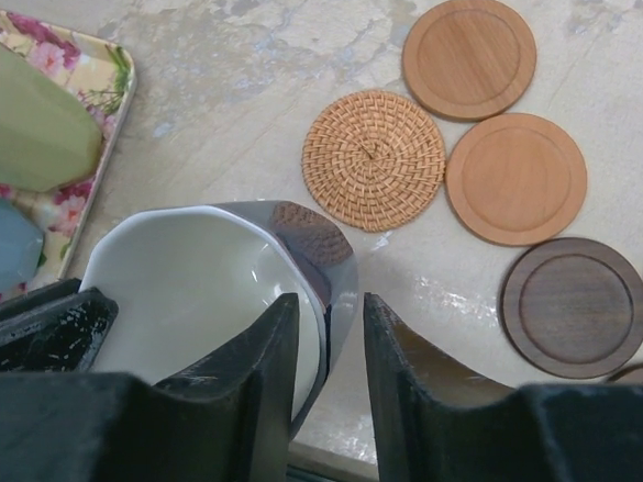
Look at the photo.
Q: How much distance separates the camera from the surface at <169, 387> in cm? Round it. Just the number.
A: 7
Q: Which has more distance from the camera: the surface at <145, 133> or the surface at <466, 189>?
A: surface at <145, 133>
Q: Estimate how far from the lens the surface at <3, 231> is. I need it in cm. Round it. Just the number.
A: 29
Q: How far is the surface at <427, 253> from where the picture was taken in cm? Round it. Just the number.
A: 29
Q: distance camera the surface at <441, 147>
I need it in cm. Round it. Just the number.
A: 29
Q: how far away is the surface at <529, 423> from the camera in this shot
I need it in cm. Round it. Just the number.
A: 3
Q: Please estimate how far the surface at <441, 147> lies from the surface at <466, 189>. I need it in cm. Round it. Just the number.
A: 3
